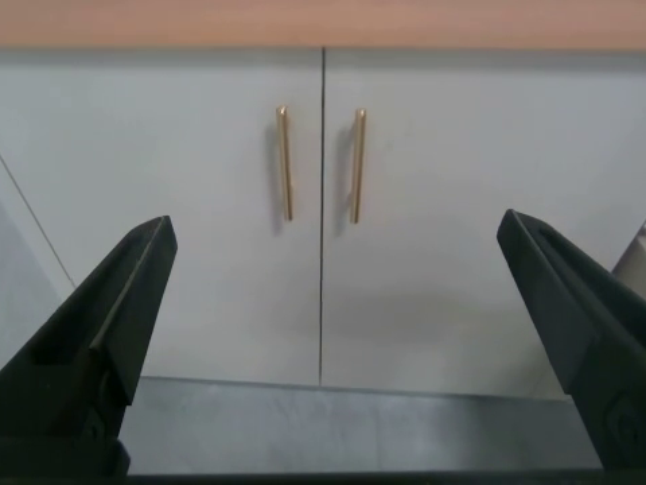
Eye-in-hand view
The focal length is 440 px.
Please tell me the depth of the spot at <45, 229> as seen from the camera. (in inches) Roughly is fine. 22 in
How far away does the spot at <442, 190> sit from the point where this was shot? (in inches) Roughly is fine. 20 in
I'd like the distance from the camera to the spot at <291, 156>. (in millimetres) 469 mm
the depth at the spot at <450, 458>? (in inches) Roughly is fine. 32 in
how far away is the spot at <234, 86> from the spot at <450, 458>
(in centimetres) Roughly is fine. 76 cm
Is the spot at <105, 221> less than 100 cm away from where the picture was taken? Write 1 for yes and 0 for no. 1
